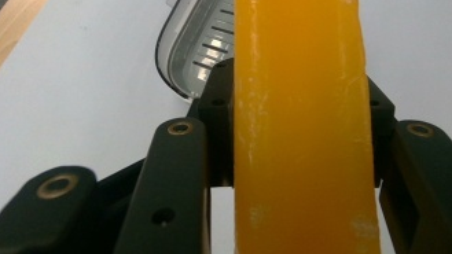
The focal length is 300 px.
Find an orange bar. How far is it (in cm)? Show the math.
Location: (307, 213)
Edge pixels: (235, 90), (367, 90)
Size in pixels = 367 - 235 = 132 px
True size ~ 3.3 cm
Depth = focal length * true size / size in pixels = 300 * 3.3 / 132 = 7.5 cm
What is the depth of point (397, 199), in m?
0.074
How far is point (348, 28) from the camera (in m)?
0.077
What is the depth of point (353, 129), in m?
0.072
